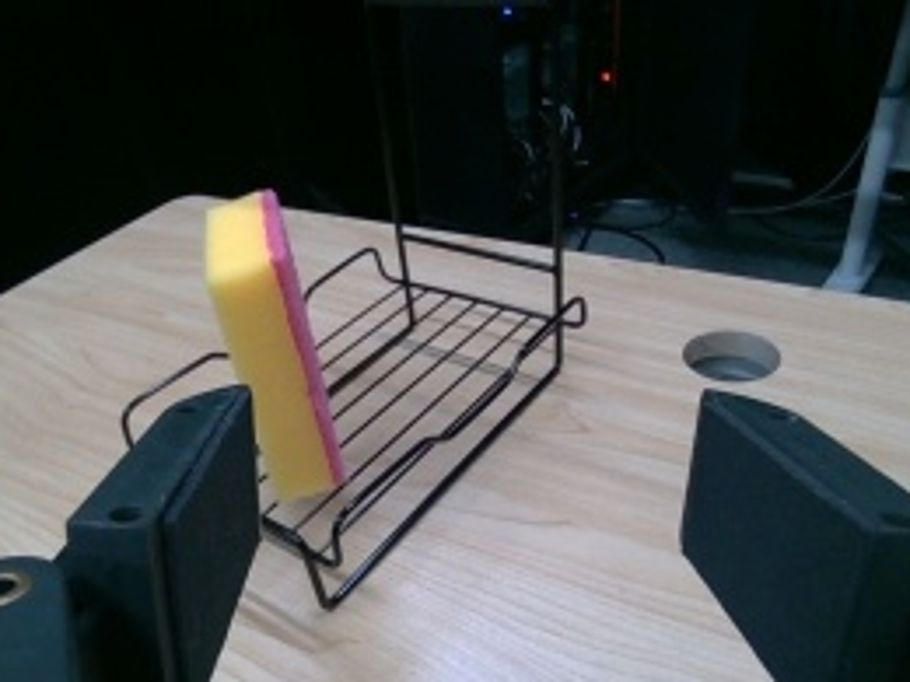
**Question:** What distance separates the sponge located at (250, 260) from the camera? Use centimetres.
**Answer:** 26.1 centimetres

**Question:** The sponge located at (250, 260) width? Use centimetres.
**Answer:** 2.9 centimetres

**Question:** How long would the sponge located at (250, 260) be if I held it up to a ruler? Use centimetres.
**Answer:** 12.2 centimetres

